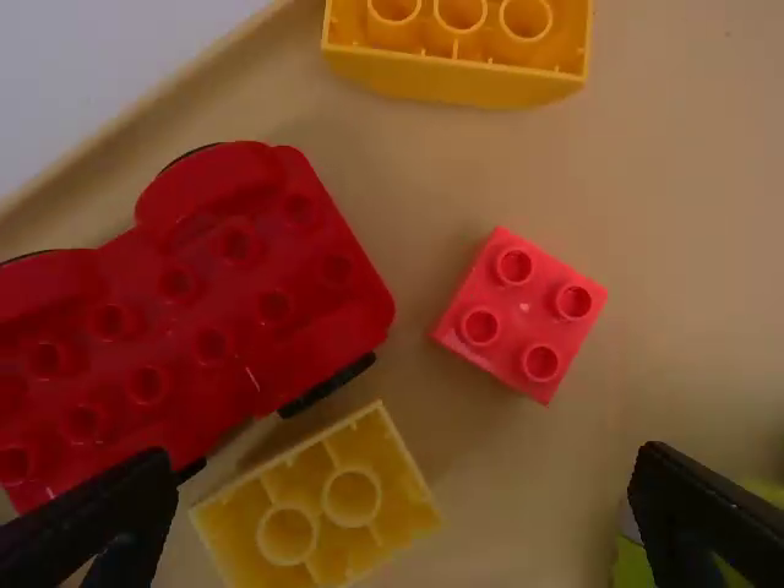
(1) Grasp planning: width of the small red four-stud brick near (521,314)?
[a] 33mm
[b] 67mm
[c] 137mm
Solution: a
